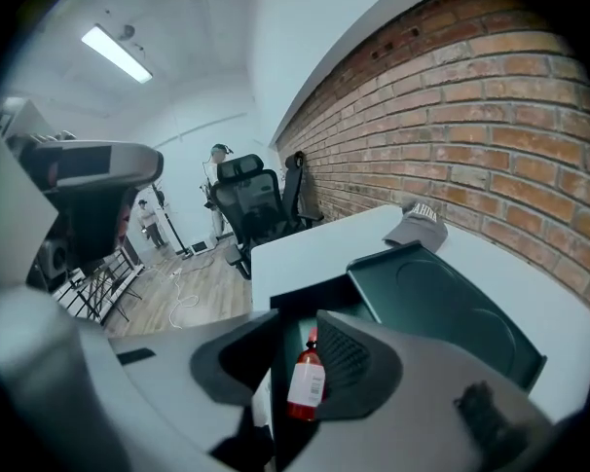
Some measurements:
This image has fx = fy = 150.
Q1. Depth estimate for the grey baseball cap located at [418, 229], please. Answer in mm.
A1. 273mm

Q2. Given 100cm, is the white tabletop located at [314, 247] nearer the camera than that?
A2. yes

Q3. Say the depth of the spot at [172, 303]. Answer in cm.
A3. 139.0cm

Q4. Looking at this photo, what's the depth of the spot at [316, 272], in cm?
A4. 32.1cm

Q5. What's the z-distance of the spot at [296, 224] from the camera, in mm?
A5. 1106mm

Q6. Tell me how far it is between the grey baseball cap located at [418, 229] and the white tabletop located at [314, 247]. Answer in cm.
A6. 26.6cm

